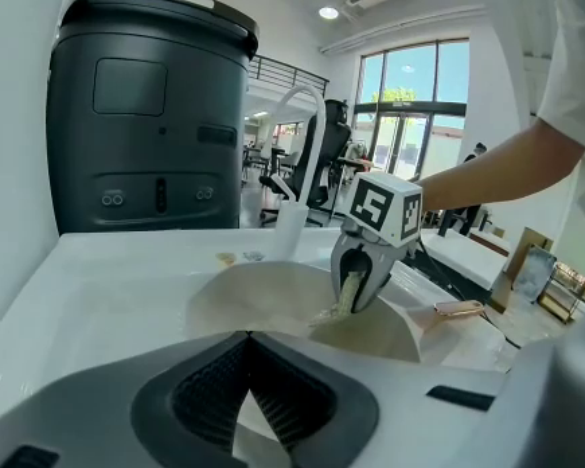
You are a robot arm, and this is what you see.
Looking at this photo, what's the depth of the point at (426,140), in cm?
424.3 cm
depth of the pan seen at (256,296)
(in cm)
35.6 cm
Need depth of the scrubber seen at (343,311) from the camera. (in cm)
30.1 cm
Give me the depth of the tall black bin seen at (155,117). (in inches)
13.2 in
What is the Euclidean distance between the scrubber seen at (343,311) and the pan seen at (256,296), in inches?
6.0 in
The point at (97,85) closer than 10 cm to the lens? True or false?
false
